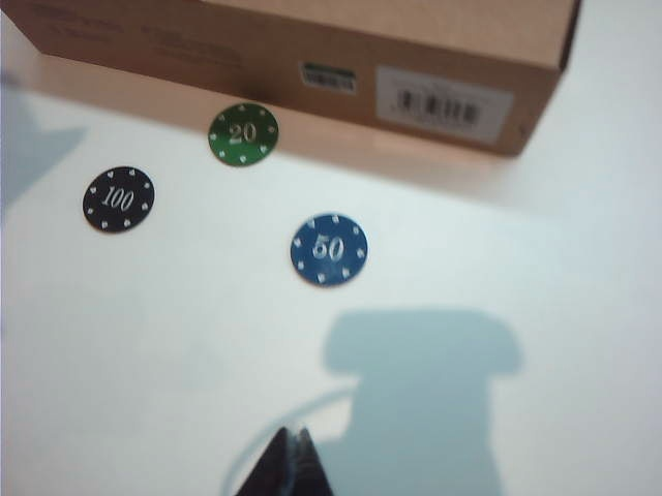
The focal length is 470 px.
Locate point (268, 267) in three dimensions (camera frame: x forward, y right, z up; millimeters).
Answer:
(234, -34, -10)

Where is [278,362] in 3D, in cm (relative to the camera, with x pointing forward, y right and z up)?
(21.9, -2.7, -5.4)

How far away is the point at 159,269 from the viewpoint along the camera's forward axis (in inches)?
9.44

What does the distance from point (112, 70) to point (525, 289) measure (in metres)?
0.26

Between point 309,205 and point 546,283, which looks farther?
point 309,205

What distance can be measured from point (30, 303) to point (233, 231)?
10.9cm

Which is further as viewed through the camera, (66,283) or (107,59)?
(107,59)

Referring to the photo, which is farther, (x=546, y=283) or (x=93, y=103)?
(x=93, y=103)

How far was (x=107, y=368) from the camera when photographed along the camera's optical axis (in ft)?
0.74

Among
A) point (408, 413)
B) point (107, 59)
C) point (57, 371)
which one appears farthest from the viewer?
point (107, 59)

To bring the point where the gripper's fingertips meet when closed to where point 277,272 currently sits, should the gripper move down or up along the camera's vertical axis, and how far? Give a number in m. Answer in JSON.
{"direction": "up", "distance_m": 0.024}

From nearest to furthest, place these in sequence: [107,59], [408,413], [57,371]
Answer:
[408,413] < [57,371] < [107,59]

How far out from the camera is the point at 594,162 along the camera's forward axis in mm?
234

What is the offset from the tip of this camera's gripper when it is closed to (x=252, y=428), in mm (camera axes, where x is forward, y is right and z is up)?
(116, -29, -44)

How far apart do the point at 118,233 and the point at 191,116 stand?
7.6 cm

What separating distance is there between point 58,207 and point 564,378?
26.7 centimetres

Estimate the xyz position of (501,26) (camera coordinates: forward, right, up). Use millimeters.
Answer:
(185, 64, 86)

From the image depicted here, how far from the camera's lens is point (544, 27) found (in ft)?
0.60

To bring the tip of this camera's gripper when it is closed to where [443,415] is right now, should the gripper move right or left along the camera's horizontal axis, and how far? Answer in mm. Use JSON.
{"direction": "right", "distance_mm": 55}

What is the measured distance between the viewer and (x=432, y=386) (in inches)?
8.23

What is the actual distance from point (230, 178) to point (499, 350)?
0.523ft

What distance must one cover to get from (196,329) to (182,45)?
0.14 m

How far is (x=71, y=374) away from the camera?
0.748 feet

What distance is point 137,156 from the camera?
0.26 metres

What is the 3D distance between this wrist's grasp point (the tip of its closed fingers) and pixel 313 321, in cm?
12.8

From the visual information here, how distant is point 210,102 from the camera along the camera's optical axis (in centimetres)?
26.8

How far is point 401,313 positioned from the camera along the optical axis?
220mm
